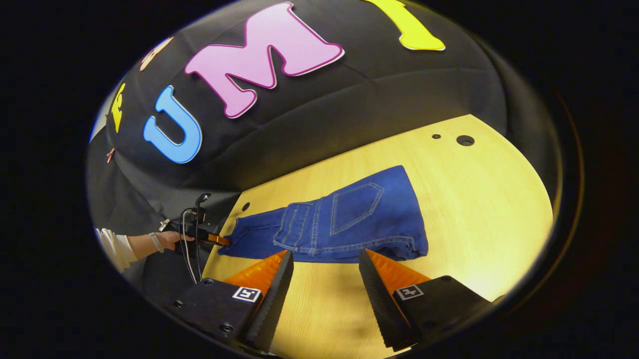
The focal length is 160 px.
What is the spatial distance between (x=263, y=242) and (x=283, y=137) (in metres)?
0.376

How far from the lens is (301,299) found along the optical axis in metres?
0.230

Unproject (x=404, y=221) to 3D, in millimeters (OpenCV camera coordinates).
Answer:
(138, 72, 233)

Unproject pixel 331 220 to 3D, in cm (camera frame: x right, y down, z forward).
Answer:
(2.2, 8.9, 33.2)

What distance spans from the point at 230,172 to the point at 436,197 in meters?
0.683

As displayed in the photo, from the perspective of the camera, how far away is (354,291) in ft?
0.668

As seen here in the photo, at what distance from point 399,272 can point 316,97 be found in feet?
1.358

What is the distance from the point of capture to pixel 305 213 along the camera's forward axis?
1.275ft

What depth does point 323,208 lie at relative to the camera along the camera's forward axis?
372 mm

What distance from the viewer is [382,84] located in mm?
303

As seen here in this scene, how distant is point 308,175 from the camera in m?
0.552

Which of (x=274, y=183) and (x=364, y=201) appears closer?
(x=364, y=201)

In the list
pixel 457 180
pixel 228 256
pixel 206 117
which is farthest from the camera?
pixel 228 256

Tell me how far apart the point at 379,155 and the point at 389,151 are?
32mm

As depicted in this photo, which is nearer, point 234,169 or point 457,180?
point 457,180

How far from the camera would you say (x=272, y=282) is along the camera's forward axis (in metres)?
0.087

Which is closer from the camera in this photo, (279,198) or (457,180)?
(457,180)

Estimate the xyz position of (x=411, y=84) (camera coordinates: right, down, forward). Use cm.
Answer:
(23.6, -29.4, 28.9)

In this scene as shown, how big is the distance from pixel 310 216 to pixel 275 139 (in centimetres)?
27.9

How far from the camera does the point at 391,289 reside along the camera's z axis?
0.234 feet

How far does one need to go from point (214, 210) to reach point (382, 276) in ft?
3.268

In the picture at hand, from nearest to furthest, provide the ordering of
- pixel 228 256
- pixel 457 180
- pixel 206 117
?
1. pixel 457 180
2. pixel 206 117
3. pixel 228 256

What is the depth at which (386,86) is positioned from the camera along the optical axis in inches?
12.00
